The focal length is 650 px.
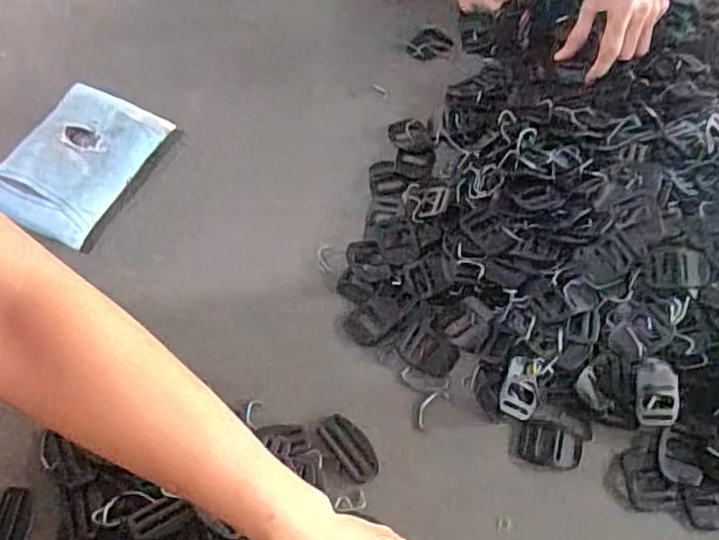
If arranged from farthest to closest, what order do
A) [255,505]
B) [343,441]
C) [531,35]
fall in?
[531,35] → [343,441] → [255,505]

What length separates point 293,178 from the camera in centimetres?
63.2

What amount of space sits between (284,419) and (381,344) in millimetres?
104

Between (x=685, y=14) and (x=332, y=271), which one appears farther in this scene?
(x=685, y=14)

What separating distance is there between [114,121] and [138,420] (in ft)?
1.34

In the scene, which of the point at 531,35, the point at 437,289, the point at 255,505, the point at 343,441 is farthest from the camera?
the point at 531,35

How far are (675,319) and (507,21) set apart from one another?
370 millimetres

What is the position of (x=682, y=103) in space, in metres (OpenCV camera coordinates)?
(0.316, -0.158, 0.671)

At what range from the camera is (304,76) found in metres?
0.72

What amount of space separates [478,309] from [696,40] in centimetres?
45.7

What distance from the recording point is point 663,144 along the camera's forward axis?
629mm

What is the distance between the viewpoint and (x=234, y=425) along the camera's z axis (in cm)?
34.3

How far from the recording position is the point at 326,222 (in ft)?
1.99

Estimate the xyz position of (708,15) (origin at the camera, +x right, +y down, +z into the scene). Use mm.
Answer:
(408, -291, 818)

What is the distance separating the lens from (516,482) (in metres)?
0.48

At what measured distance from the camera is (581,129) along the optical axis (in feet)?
2.12

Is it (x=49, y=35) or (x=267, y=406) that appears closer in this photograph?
(x=267, y=406)

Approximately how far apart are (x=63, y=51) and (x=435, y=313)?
52.2 centimetres

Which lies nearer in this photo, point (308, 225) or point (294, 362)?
point (294, 362)

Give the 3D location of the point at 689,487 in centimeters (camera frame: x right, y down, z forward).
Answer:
(25.1, 16.6, 47.9)

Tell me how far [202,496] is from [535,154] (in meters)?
0.44

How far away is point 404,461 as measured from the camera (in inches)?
19.08

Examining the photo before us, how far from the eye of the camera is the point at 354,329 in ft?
1.82
